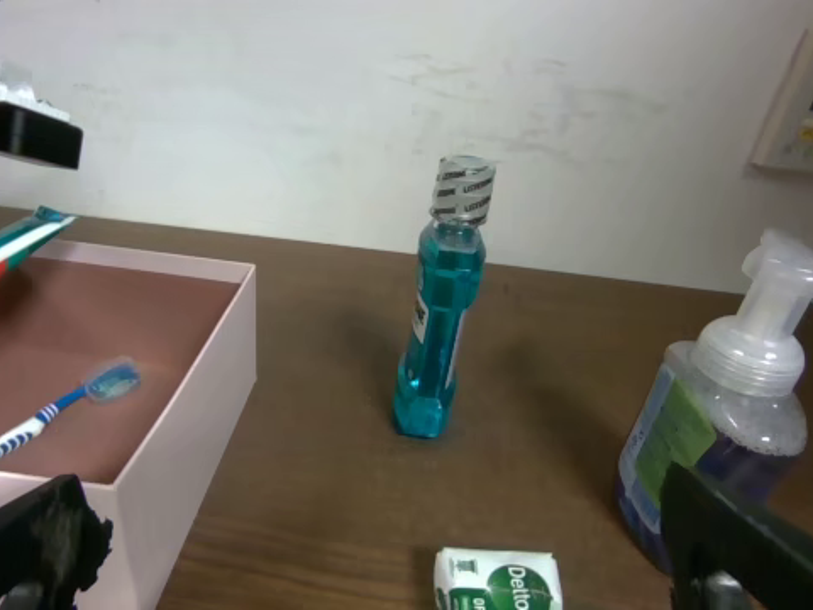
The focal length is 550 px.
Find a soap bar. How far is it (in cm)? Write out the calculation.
Location: (486, 578)
Edge pixels: (434, 578), (558, 578)
Apparent span = 558 - 434 = 124 px
True span ≈ 5.4 cm
Distance = focal length * true span / apparent span = 550 * 5.4 / 124 = 24.0 cm
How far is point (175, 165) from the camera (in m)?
0.609
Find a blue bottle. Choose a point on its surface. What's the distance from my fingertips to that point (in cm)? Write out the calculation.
Where the fingertips would meet: at (351, 505), depth ≈ 9.5 cm
Blue bottle: at (449, 244), depth ≈ 30.0 cm
Forward = object depth - fingertip depth = 30.0 - 9.5 = 20.5 cm
Right of the fingertips ≈ 5.3 cm
Down from the fingertips ≈ -6.6 cm
Distance = sqrt(forward^2 + right^2 + down^2) = sqrt(20.5^2 + 5.3^2 + (-6.6)^2) = 22.2 cm
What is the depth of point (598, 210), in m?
0.585
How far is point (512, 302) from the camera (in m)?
0.547
